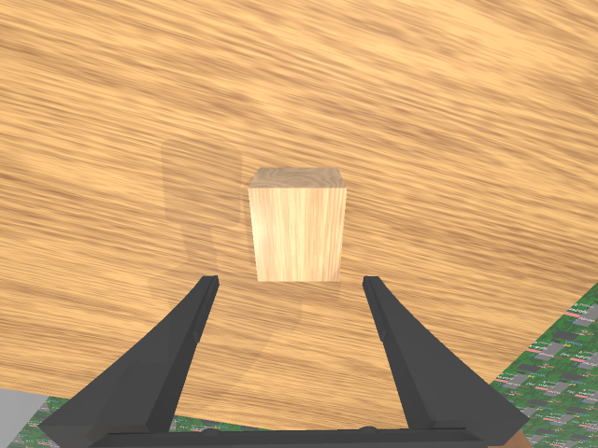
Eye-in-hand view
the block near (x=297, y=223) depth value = 13.3 cm.
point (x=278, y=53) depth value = 13.1 cm.
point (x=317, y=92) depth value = 13.9 cm.
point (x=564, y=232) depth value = 17.7 cm.
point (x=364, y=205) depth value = 17.0 cm.
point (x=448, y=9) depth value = 12.2 cm.
